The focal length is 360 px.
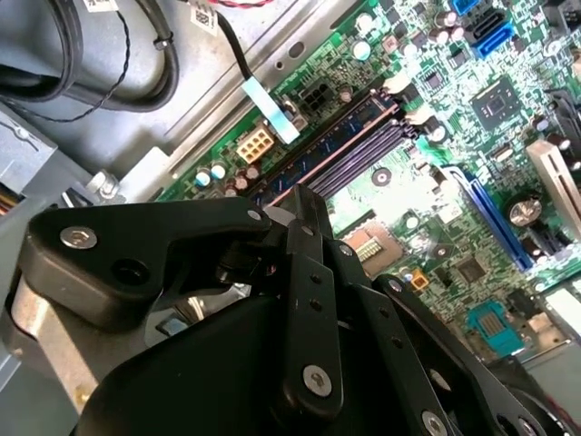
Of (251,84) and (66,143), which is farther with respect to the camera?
(66,143)

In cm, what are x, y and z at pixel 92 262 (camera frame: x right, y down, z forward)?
(-3.6, 0.8, 6.5)

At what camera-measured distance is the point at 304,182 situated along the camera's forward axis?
209 mm

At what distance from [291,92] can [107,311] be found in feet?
0.499

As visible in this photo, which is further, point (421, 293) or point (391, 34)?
point (421, 293)

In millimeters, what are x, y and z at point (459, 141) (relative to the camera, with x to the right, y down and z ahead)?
(98, -44, 206)

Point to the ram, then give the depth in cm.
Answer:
[341,134], 17.4 cm

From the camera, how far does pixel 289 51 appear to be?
0.614ft

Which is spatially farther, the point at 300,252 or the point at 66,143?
the point at 66,143

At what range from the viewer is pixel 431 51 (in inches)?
7.12

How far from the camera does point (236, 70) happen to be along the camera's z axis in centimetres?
19.5

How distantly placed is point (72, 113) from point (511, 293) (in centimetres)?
32.1

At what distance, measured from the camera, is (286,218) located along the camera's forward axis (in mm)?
130

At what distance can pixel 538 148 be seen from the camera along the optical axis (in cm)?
20.3

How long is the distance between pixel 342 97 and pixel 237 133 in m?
0.060

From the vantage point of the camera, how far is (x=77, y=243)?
0.221ft

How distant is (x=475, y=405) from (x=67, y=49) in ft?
0.633

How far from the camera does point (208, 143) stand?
20.8 centimetres
